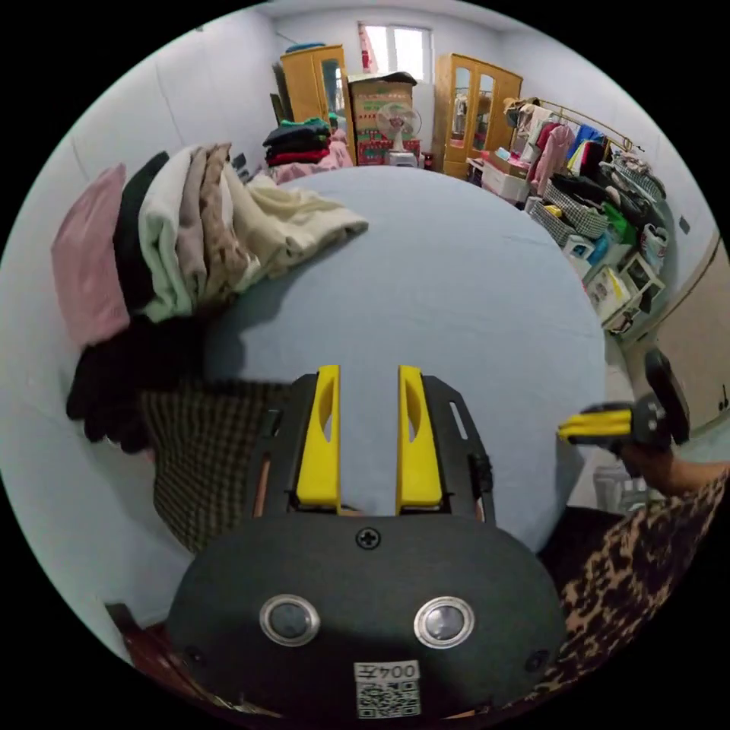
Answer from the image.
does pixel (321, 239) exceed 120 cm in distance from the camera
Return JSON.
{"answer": false}
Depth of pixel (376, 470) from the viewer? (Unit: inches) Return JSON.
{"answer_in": 13.1}
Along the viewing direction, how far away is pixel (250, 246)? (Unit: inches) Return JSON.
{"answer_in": 15.1}
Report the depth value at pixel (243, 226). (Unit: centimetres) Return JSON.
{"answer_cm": 36.8}
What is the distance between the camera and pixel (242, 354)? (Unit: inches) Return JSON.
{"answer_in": 17.0}
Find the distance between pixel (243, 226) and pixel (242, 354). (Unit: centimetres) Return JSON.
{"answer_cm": 29.3}
